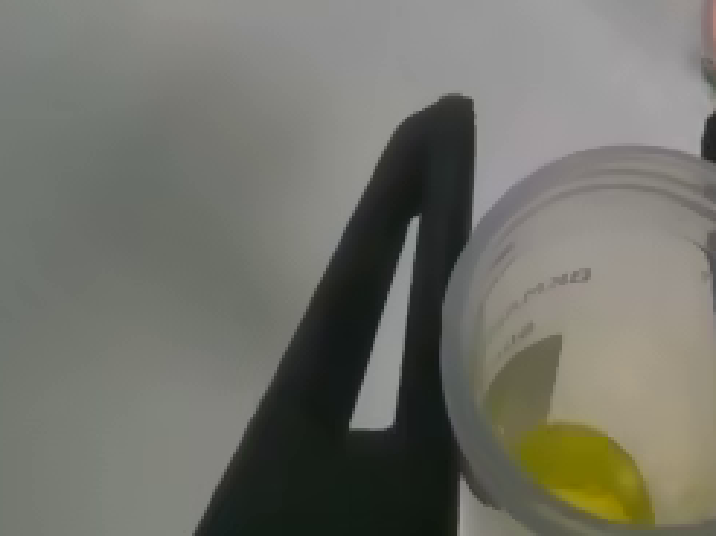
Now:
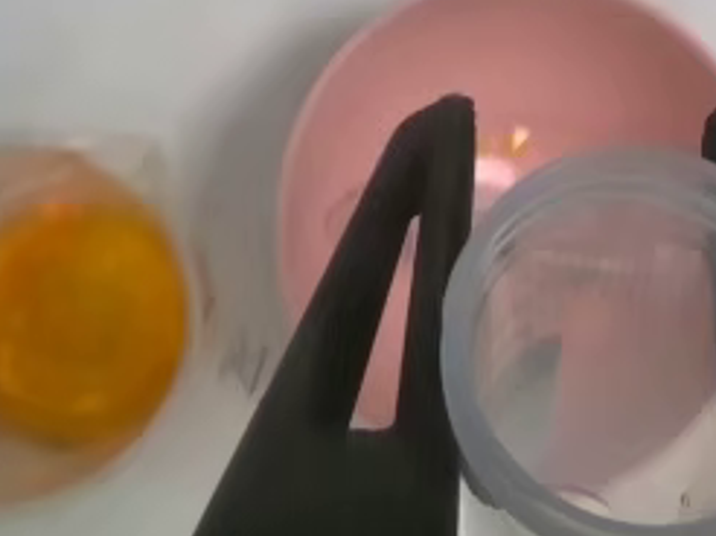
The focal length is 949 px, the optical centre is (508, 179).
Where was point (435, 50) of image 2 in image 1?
out of view
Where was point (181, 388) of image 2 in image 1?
out of view
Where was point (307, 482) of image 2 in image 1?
on the gripper
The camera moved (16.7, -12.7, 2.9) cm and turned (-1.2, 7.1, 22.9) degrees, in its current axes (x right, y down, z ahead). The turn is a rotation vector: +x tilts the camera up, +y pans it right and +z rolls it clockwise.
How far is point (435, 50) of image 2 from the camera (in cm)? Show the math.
Match in image 1: out of view, so can't triangulate
Depth by eye ≈ 28.7 cm
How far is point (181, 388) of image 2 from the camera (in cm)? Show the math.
Match in image 1: out of view, so can't triangulate
Depth by eye ≈ 29.6 cm
